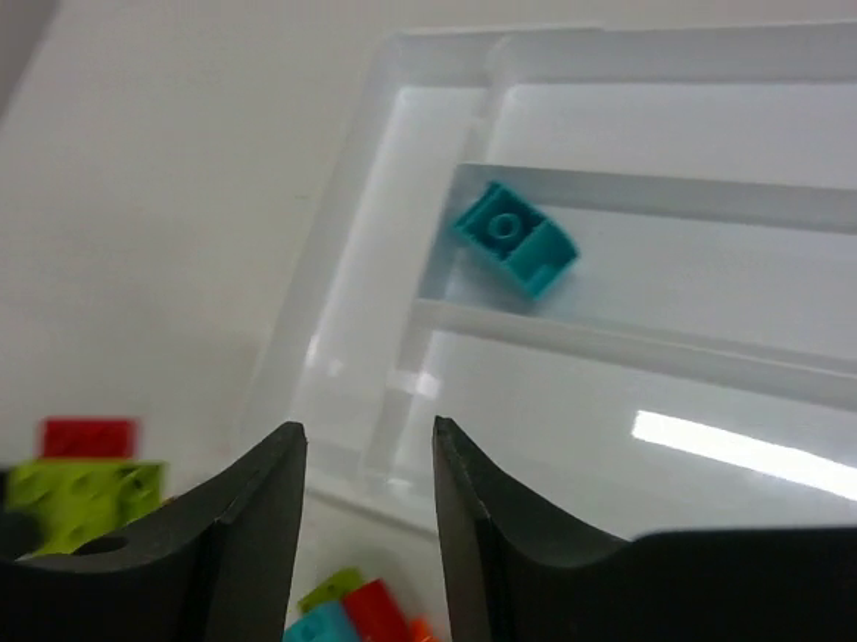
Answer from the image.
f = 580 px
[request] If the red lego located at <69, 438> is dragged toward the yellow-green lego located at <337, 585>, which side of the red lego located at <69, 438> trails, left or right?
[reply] left
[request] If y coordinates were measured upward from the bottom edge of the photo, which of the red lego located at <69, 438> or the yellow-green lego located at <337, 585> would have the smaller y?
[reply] the yellow-green lego
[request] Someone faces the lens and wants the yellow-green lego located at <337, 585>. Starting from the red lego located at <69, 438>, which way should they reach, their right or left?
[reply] left
